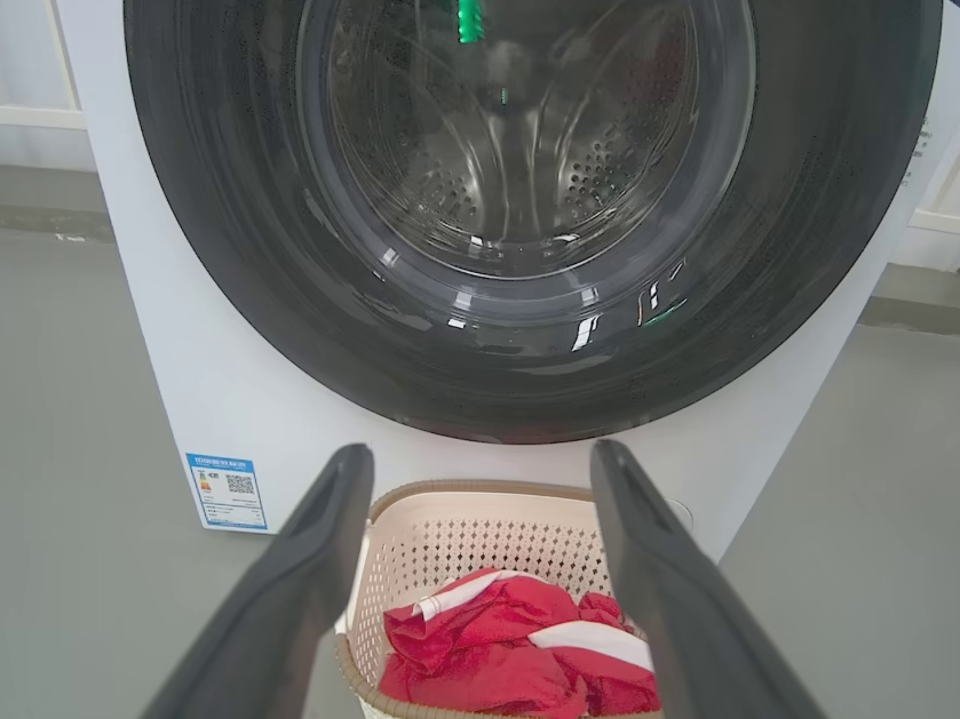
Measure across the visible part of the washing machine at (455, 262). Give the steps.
Actual span ≈ 55.7 cm
Edges: (123, 262), (885, 262)
Span in pixels = 885 − 123 = 762 px
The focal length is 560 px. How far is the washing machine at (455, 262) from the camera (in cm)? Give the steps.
Distance = focal length × actual span / span in pixels = 560 × 55.7 / 762 = 40.9 cm
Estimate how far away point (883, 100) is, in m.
0.30
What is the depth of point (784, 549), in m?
0.65
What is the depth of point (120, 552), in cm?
56.5
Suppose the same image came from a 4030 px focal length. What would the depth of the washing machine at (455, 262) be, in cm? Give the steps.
Distance = focal length × actual span / span in pixels = 4030 × 55.7 / 762 = 294.6 cm
